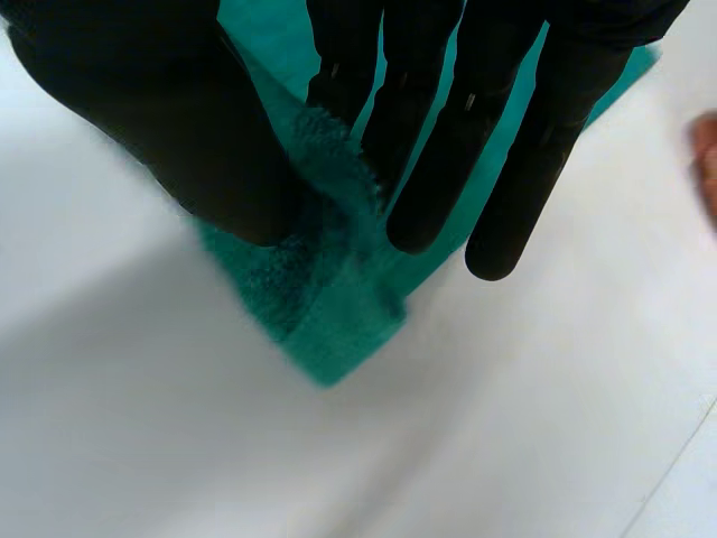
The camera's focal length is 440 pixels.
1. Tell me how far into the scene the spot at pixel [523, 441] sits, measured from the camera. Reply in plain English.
It's roughly 18.6 cm from the lens.
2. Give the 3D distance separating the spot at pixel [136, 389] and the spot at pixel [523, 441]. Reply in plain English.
roughly 15.4 cm
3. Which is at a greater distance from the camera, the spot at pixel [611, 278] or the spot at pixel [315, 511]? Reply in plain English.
The spot at pixel [611, 278] is deeper.
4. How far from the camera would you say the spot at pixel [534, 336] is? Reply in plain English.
Approximately 20.3 cm.
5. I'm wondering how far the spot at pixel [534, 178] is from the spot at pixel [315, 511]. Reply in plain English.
approx 12.9 cm
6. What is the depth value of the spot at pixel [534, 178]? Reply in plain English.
It's roughly 12.0 cm from the lens.
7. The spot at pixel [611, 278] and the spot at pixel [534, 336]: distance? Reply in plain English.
I get 6.3 cm.
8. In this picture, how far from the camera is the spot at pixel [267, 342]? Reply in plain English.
Its depth is about 16.5 cm.
